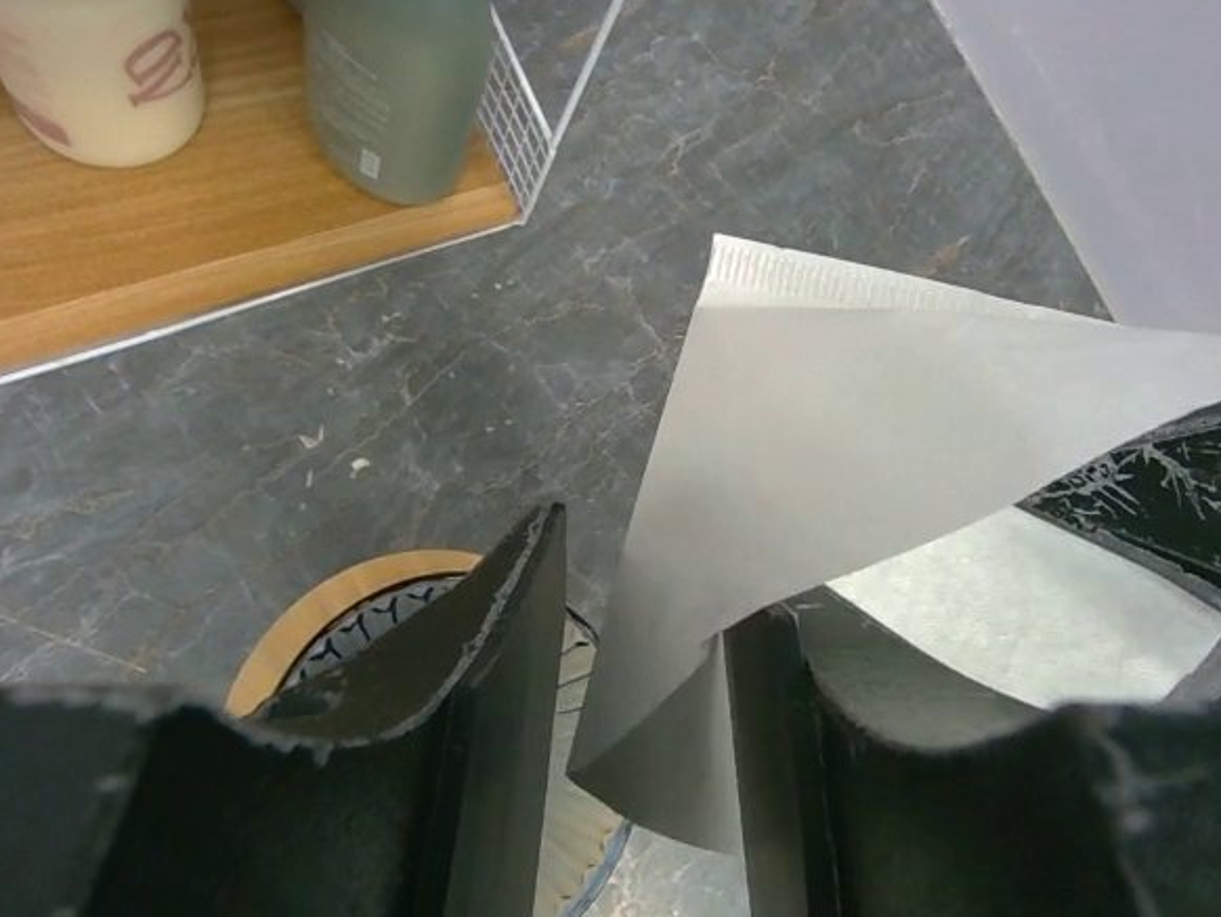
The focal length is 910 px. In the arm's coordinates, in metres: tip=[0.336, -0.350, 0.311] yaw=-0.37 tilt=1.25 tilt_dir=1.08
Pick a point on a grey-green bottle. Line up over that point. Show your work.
Grey-green bottle: at (399, 36)
Where the gripper would land: (423, 667)
Error right in the image ≈ -0.044 m
Error up in the image ≈ 0.220 m
Image right, in the arm's axes = (cos(yaw), sin(yaw)) = (cos(-0.37), sin(-0.37)) = (0.932, -0.362)
Image up, in the arm's axes = (-sin(yaw), cos(yaw)) = (0.362, 0.932)
Move = error right × image right + error up × image up = -0.044 × (0.932, -0.362) + 0.220 × (0.362, 0.932) = (0.039, 0.221) m
New position = tip + move = (0.336, -0.350) + (0.039, 0.221) = (0.375, -0.129) m
Length of the move = √(0.039² + 0.221²) = 0.224 m
Lined up already (within 0.02 m)? 0.224 ≥ 0.02, so no
